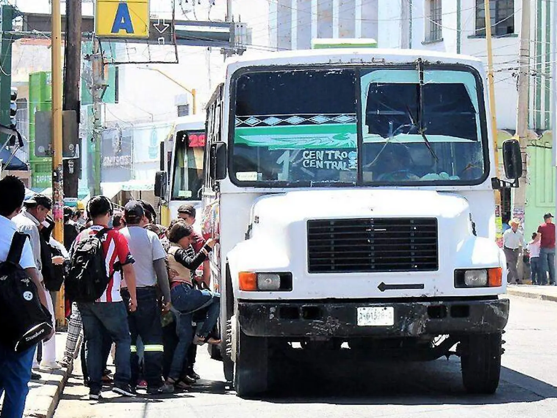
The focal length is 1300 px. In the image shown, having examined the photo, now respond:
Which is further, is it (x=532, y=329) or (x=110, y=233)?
(x=532, y=329)

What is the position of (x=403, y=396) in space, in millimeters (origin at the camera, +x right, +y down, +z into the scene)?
(1099, 1651, 11451)

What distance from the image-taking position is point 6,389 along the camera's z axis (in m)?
7.96

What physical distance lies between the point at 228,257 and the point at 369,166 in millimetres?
1541

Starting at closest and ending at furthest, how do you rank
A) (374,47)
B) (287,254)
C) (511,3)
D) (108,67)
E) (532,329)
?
1. (287,254)
2. (374,47)
3. (532,329)
4. (511,3)
5. (108,67)

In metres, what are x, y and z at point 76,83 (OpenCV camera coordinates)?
(-3.34, -2.07, 21.46)

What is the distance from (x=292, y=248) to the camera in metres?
10.9

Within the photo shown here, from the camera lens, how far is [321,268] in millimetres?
10849

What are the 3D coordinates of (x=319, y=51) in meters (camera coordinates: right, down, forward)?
(0.38, -1.46, 12.06)

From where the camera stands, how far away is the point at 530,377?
42.2ft

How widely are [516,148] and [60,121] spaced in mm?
8498

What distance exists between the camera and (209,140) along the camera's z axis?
45.7 feet

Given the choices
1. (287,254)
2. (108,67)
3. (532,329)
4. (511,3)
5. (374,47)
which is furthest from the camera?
(108,67)

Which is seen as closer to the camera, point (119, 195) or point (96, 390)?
point (96, 390)

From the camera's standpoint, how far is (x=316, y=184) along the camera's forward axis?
463 inches

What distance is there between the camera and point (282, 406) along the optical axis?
35.7 ft

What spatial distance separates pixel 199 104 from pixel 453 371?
58.4m

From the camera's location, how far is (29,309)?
7.71 m

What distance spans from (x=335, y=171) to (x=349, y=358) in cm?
175

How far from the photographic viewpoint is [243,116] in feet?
39.2

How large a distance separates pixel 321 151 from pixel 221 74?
51.8 inches

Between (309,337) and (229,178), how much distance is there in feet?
5.86

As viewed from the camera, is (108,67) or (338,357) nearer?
(338,357)
